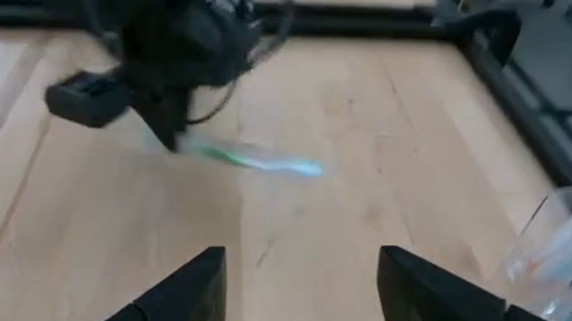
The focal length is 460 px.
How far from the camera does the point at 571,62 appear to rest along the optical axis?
100.51 inches

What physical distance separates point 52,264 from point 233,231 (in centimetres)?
13.9

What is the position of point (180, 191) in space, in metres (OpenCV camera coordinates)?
(-0.093, 0.028, 0.397)

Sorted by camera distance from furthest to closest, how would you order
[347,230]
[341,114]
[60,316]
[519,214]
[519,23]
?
[519,23], [341,114], [519,214], [347,230], [60,316]

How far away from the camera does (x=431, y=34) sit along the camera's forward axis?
0.653m

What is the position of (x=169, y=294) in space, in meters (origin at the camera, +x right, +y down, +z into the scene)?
(-0.020, 0.023, 0.075)

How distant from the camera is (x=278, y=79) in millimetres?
550

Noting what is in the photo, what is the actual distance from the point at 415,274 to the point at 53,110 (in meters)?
0.297

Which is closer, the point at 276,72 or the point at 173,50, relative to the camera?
the point at 173,50

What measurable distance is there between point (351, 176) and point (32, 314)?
0.286 meters

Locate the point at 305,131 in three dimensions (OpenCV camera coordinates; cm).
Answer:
(2.0, -2.9, 47.9)

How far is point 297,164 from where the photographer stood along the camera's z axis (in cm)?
43.9

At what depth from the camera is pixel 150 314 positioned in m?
0.068

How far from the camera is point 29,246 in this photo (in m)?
0.336

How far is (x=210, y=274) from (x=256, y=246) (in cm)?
28.2

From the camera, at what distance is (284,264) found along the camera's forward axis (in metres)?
0.351

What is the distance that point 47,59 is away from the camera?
0.538 metres

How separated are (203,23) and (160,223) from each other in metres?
0.160

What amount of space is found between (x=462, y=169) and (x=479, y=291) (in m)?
0.405

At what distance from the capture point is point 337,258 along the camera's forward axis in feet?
1.185

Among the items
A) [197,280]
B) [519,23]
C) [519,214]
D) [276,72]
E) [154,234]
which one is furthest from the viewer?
[519,23]

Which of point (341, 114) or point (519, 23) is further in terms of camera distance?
point (519, 23)

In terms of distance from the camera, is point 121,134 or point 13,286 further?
point 121,134
